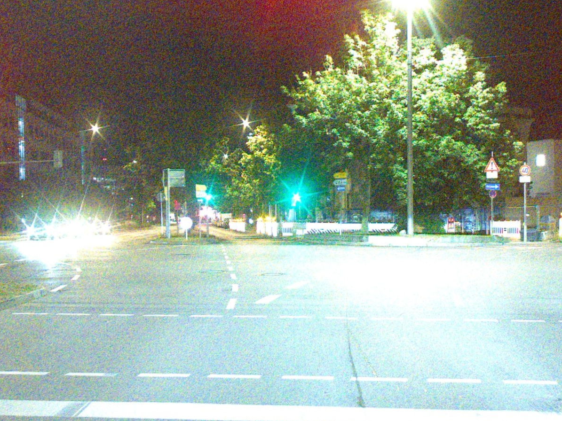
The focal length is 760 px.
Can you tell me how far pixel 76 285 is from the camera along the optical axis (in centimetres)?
1763

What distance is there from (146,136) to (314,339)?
179ft

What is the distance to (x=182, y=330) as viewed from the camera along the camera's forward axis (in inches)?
415

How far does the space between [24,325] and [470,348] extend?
6231 mm

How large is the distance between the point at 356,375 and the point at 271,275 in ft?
41.3

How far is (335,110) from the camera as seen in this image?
41.8 m

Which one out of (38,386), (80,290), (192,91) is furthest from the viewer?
(192,91)

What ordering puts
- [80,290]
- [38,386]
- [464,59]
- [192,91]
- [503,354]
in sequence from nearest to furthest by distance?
[38,386] → [503,354] → [80,290] → [464,59] → [192,91]

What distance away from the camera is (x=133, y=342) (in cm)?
944

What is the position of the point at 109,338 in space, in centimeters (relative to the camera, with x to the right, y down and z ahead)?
(-216, 154, 986)

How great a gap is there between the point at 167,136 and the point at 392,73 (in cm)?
2217

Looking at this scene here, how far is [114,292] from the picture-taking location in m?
15.8

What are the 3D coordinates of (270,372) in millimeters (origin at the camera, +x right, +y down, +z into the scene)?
(-103, 1524, 7529)

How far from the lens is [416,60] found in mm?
44440

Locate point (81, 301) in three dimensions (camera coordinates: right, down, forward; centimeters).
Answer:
(-357, 156, 1408)

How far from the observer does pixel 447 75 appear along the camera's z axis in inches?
1692

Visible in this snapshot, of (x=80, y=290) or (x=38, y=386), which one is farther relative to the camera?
(x=80, y=290)

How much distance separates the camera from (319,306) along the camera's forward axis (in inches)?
503

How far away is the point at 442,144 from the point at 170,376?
36528 millimetres

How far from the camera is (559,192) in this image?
7289 centimetres

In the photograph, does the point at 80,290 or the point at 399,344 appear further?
the point at 80,290

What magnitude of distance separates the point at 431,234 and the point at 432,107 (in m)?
6.99

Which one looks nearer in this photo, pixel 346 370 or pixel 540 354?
pixel 346 370
